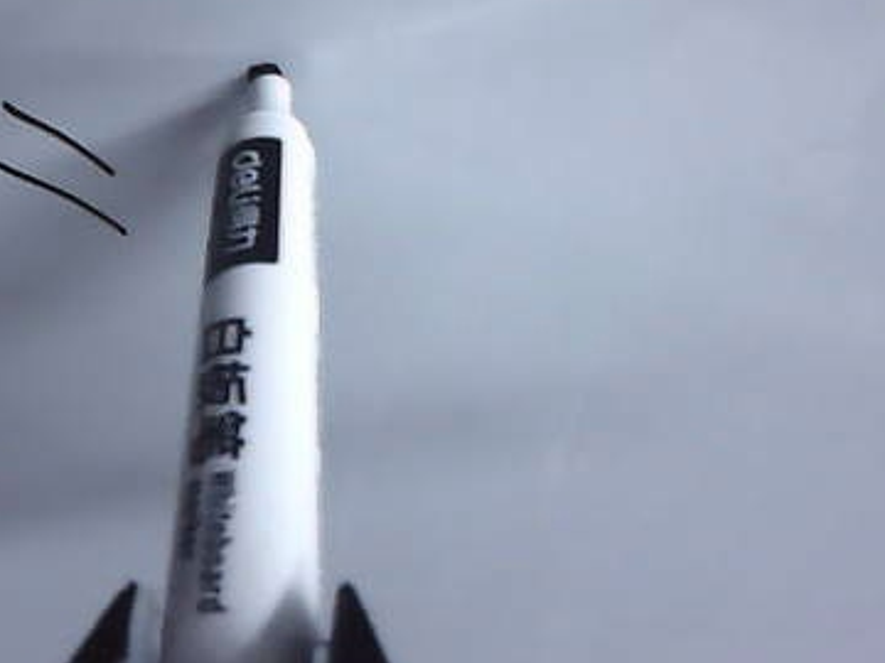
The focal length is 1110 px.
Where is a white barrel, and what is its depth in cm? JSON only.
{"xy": [239, 637], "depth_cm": 8.9}
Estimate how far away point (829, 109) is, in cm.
16.2
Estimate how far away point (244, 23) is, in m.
0.189
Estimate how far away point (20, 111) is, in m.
0.215
